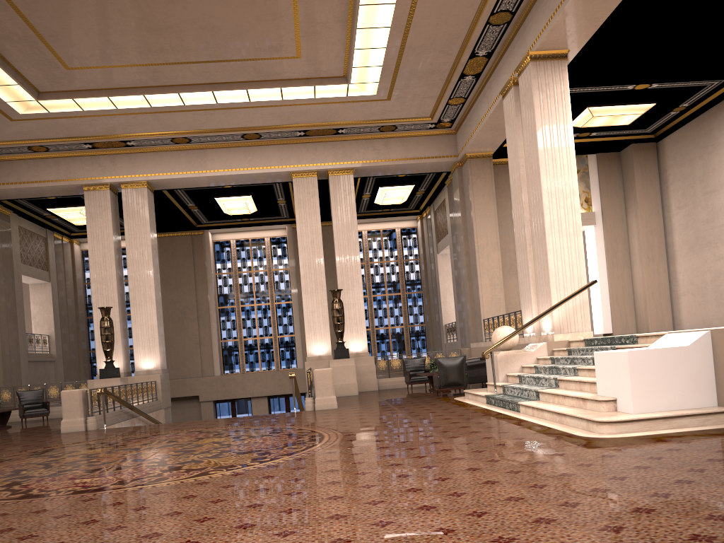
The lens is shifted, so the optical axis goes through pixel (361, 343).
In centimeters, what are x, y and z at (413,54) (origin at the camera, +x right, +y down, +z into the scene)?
(111, -616, 1331)

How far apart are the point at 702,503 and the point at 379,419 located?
6244 mm

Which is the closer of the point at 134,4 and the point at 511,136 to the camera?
the point at 134,4

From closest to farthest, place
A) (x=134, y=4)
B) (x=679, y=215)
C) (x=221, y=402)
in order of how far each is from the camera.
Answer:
1. (x=134, y=4)
2. (x=679, y=215)
3. (x=221, y=402)

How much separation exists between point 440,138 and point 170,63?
788cm

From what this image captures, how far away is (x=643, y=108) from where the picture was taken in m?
15.1

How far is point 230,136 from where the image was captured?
55.5ft

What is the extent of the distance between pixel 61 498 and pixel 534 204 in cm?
974

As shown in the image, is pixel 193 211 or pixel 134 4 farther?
pixel 193 211

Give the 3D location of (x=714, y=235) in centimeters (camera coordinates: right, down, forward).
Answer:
(882, -270, 1558)

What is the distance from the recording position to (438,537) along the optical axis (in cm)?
330

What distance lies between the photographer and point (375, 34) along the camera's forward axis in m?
12.3

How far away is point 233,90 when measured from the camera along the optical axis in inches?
564

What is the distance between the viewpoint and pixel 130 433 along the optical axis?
1062cm

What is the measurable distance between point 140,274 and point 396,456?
13.4m

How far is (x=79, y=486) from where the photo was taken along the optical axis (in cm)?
583

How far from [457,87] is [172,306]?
13976 mm

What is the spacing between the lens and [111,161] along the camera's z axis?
56.4 ft

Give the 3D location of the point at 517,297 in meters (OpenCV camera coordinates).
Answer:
(4.51, -1.32, 18.04)

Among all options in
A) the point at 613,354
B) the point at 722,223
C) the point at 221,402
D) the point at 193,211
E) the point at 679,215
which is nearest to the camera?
the point at 613,354

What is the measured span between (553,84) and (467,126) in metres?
5.11

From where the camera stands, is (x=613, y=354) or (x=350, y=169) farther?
(x=350, y=169)

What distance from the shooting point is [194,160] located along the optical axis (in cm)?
1735
